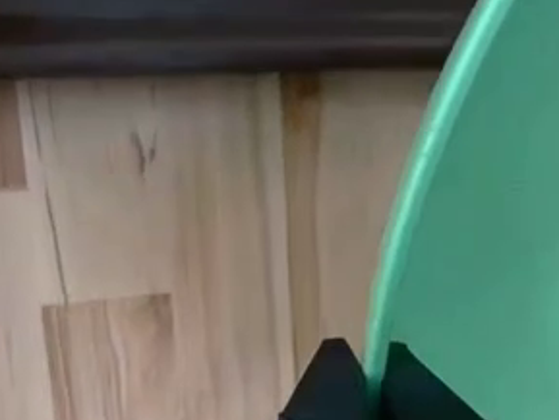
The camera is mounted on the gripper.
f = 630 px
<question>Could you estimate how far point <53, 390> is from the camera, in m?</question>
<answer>0.219 meters.</answer>
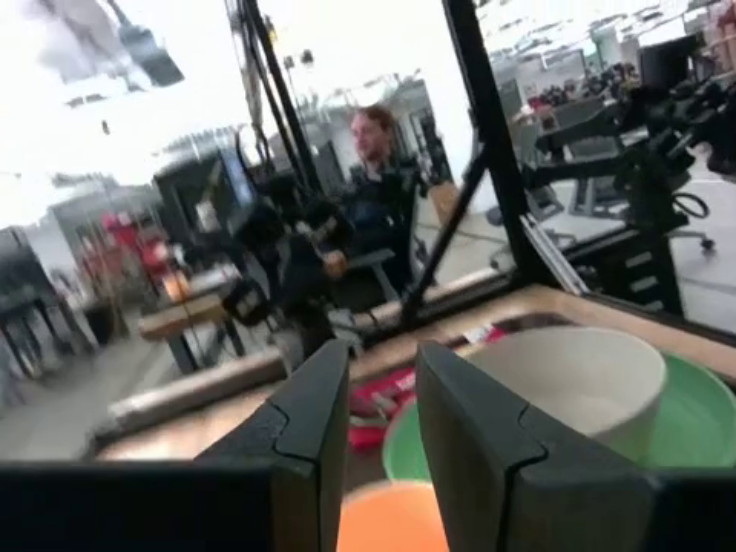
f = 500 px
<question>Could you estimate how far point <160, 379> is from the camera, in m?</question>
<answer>3.646 meters.</answer>
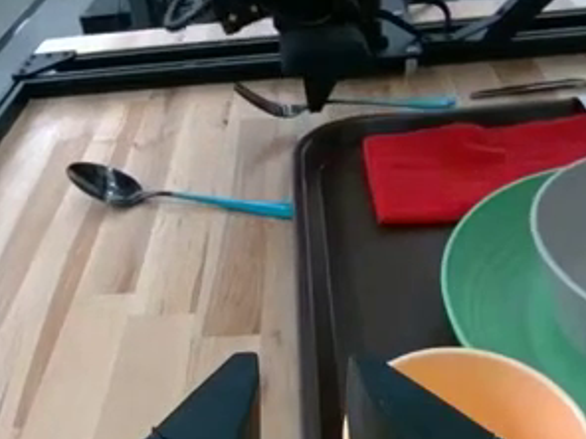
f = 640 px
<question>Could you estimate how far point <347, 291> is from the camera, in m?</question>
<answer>0.425 meters.</answer>
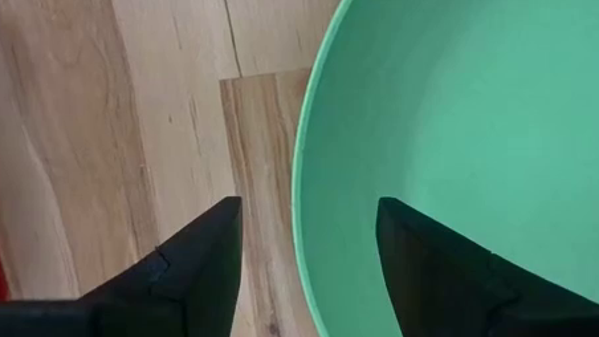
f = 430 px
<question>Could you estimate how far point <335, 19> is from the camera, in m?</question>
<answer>0.123 meters.</answer>
